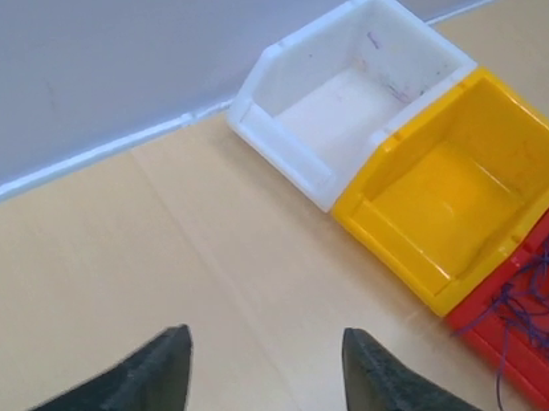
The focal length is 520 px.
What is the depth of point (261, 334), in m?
0.383
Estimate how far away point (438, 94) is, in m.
0.402
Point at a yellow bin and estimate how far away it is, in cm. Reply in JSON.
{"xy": [446, 199], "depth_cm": 45.6}
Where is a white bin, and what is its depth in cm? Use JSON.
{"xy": [330, 90], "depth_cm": 48.7}
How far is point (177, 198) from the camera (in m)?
0.421
